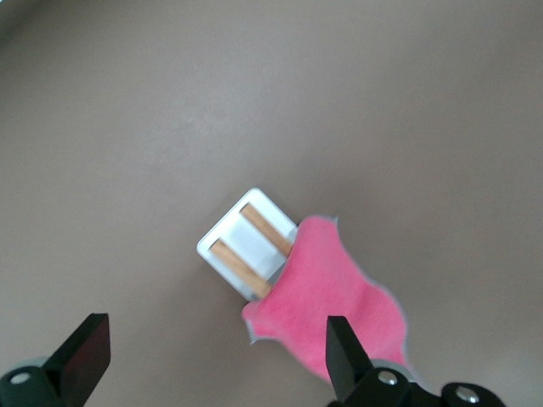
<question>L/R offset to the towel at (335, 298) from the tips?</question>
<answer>4 inches to the right</answer>
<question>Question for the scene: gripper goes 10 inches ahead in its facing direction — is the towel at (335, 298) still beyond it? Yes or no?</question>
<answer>No</answer>
